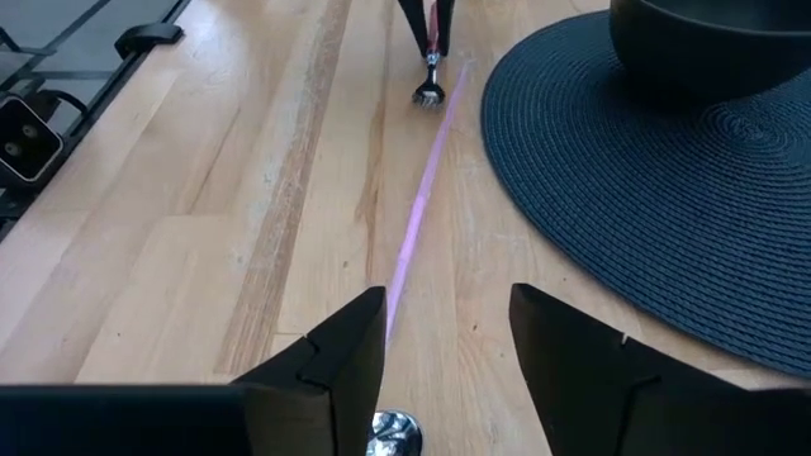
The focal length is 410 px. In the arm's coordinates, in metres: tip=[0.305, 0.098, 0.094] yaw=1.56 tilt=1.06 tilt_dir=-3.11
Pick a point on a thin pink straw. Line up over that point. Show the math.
Thin pink straw: pixel (413, 227)
Where the gripper would land: (445, 412)
Error right in the picture ≈ -0.013 m
Error up in the picture ≈ 0.108 m
Picture right, in the arm's axes = (cos(yaw), sin(yaw)) = (cos(1.56), sin(1.56)) = (0.011, 1.000)
Picture up, in the arm's axes = (-sin(yaw), cos(yaw)) = (-1.000, 0.011)
Move = error right × picture right + error up × picture up = -0.013 × (0.011, 1.000) + 0.108 × (-1.000, 0.011) = (-0.108, -0.012) m
New position = tip + move = (0.305, 0.098) + (-0.108, -0.012) = (0.197, 0.086) m
Length of the move = √((-0.108)² + (-0.012)²) = 0.109 m
Lined up before the move (within 0.02 m)? 0.109 ≥ 0.02, so no
